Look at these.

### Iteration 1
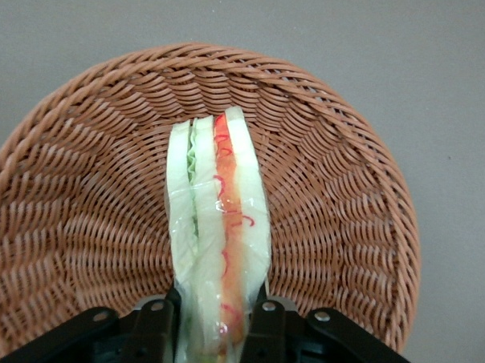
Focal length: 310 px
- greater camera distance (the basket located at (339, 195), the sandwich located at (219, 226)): the basket
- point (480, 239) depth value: 26.1 centimeters
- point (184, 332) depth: 12.7 centimeters
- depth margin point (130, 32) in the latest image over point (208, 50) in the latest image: 5.3 centimeters
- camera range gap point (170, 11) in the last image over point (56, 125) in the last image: 4.5 centimeters

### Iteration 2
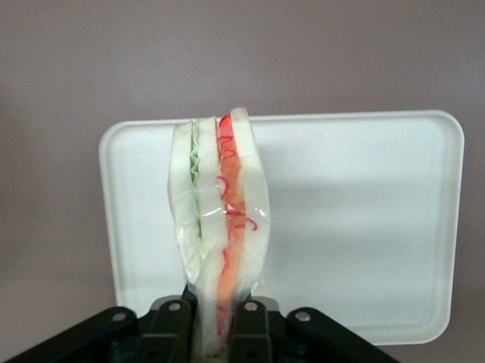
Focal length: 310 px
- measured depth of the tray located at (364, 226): 34.4 centimeters
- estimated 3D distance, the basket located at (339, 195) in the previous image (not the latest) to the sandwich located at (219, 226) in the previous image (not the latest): 12.3 centimeters
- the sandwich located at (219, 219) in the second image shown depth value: 14.4 centimeters
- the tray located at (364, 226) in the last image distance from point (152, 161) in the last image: 24.3 centimeters
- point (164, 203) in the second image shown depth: 34.1 centimeters
